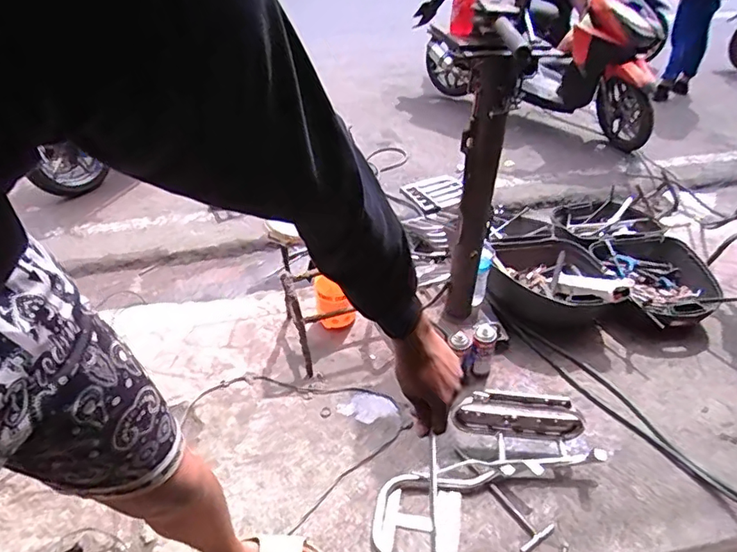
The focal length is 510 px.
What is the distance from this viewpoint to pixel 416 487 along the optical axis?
125.4 centimetres

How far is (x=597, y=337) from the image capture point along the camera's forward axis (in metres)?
1.694

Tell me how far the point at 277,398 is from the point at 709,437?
1200 millimetres

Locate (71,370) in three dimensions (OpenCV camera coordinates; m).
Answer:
(-0.303, 0.096, 0.521)

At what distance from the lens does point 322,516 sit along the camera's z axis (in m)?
1.230

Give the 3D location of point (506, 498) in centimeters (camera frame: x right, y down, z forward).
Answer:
(33.2, 53.5, 122.9)

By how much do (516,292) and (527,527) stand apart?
722 millimetres

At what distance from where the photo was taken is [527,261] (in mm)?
1949

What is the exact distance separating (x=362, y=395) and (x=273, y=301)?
1.743ft

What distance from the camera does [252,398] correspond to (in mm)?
1516

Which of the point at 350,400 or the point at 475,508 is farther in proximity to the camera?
the point at 350,400

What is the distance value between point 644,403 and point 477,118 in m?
0.934

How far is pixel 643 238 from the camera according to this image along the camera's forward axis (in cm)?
191.4

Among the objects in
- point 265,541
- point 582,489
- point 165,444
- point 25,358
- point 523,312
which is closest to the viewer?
point 25,358

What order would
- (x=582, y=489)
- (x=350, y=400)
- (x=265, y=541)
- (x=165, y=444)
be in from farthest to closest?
1. (x=350, y=400)
2. (x=582, y=489)
3. (x=265, y=541)
4. (x=165, y=444)

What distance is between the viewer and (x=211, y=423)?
4.773 feet

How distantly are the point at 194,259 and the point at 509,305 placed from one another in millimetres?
1411

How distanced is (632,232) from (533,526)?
1.238 meters

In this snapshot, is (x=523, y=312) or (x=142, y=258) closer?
(x=523, y=312)

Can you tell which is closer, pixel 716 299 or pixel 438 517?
pixel 438 517

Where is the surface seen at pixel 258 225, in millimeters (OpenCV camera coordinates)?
(-504, -231, 2345)

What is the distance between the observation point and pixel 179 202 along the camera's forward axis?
2.511 metres

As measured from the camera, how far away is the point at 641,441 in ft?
4.461
